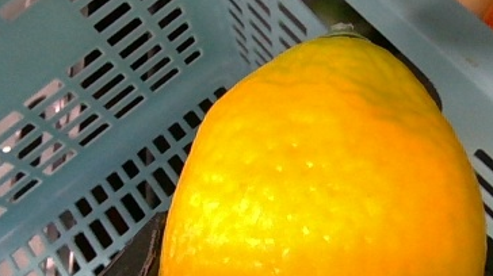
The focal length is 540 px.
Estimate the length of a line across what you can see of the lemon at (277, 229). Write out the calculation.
Actual size ≈ 4.6 cm
Endpoints: (165, 229), (484, 229)
Size in pixels = 484 − 165 = 319 px
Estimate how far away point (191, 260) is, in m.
0.072
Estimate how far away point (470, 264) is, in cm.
7.4
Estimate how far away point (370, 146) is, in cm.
7.3
